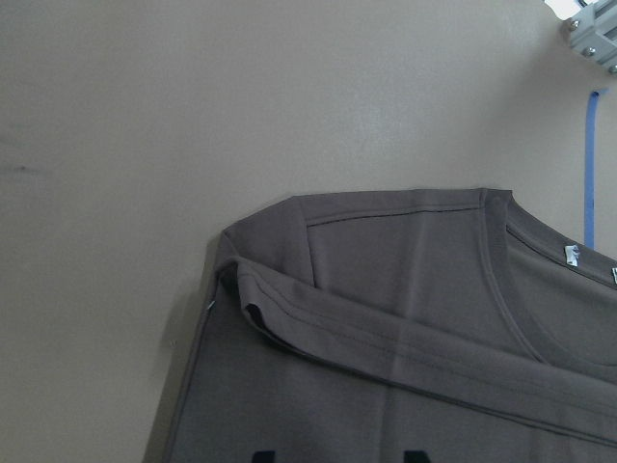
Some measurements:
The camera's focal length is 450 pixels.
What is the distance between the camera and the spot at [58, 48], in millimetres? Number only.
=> 220
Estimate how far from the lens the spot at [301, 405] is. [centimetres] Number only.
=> 22.1
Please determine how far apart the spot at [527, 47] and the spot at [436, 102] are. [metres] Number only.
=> 0.120
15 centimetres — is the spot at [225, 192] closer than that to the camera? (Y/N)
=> N
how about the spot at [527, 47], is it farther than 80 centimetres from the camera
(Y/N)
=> N
